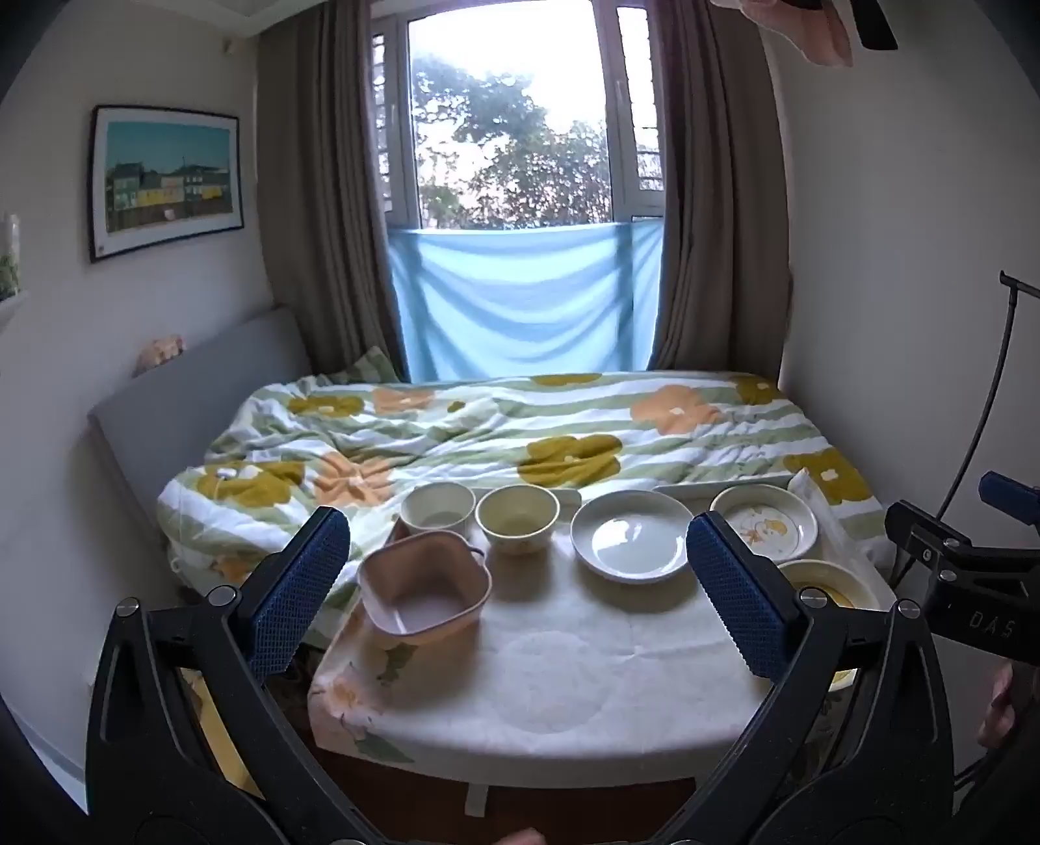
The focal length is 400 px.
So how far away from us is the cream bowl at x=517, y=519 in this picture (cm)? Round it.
57 cm
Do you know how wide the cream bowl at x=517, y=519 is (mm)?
114 mm
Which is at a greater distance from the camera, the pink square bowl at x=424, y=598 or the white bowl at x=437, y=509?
The white bowl
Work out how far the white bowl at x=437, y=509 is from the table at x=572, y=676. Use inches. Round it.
13 in
